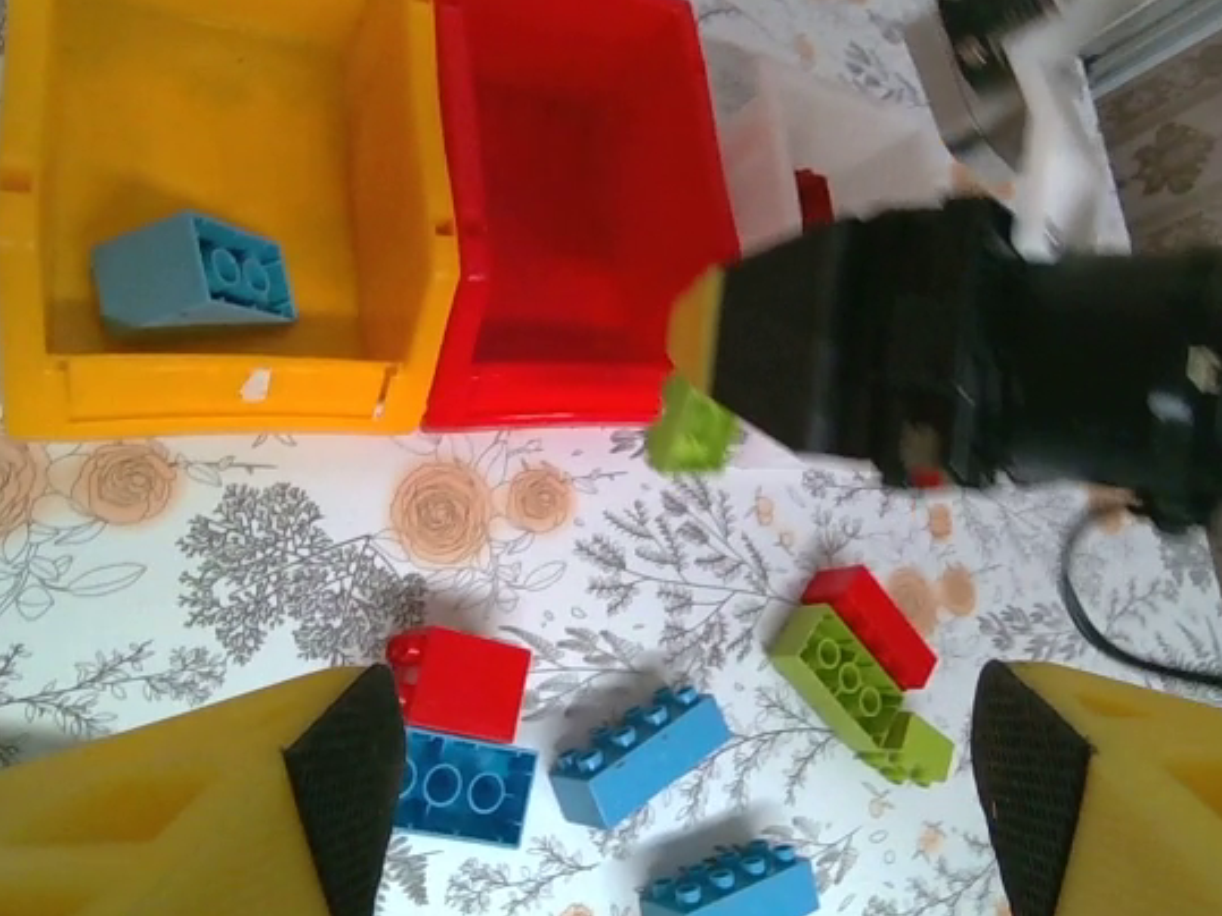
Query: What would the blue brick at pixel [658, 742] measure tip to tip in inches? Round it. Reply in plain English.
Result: around 3 inches
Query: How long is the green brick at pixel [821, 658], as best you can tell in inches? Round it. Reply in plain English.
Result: 3 inches, roughly.
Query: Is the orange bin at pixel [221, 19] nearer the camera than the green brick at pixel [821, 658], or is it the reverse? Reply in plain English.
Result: The orange bin is the nearer one.
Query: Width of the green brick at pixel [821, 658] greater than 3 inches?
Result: no
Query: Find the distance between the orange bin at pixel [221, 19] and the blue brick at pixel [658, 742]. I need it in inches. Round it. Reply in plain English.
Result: That's roughly 13 inches.
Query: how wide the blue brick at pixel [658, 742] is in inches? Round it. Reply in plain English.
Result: I'd put it at 1 inch.
